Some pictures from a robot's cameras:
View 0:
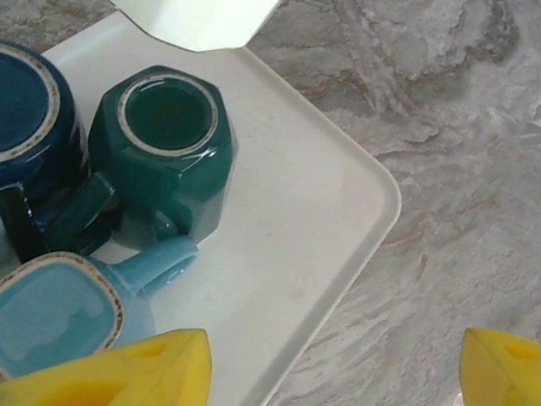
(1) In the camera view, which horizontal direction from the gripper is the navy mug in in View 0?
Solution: Left
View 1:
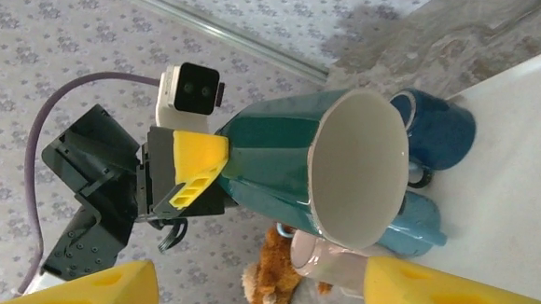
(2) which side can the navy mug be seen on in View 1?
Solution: Right
